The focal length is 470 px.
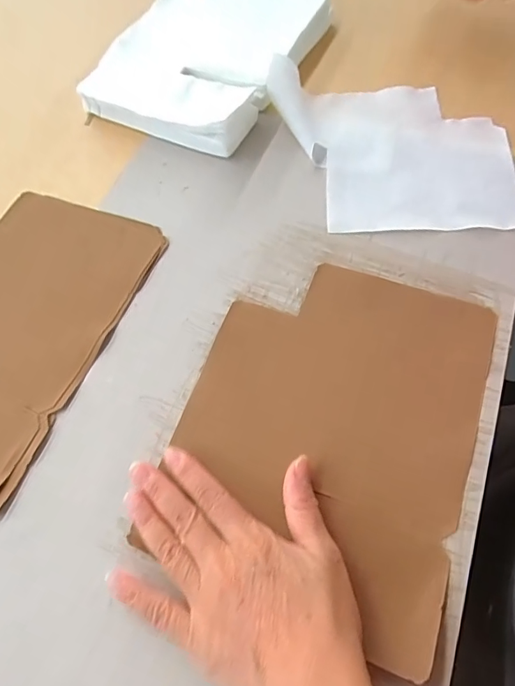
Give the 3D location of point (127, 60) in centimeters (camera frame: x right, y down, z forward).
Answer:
(-13.2, -28.8, 47.2)

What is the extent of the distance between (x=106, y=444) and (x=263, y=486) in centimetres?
11.7

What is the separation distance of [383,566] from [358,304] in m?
0.18

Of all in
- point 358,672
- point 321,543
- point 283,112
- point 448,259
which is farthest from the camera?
point 283,112

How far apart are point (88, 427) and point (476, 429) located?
0.27m

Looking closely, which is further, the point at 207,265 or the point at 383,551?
the point at 207,265

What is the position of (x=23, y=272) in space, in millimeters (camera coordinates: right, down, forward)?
(-200, -61, 410)

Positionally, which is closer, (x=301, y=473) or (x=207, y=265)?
(x=301, y=473)

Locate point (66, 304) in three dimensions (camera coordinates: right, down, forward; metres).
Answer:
(-0.156, -0.033, 0.392)

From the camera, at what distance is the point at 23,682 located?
0.29m

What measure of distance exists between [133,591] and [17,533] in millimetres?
94

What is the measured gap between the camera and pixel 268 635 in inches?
9.88

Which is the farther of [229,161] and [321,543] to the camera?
[229,161]

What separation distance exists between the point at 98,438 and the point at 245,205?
22.9 cm

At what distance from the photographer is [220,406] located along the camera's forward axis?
34.8 cm

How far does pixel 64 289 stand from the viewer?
1.309ft

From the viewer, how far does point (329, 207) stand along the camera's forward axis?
40.6cm

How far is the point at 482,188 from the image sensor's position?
40.1cm

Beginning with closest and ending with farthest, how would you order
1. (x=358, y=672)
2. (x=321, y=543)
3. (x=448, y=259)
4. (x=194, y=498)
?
1. (x=358, y=672)
2. (x=321, y=543)
3. (x=194, y=498)
4. (x=448, y=259)

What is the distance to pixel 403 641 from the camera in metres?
0.27

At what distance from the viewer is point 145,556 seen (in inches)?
12.21

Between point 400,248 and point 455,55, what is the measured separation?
333mm

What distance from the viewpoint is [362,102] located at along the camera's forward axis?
45.3 centimetres
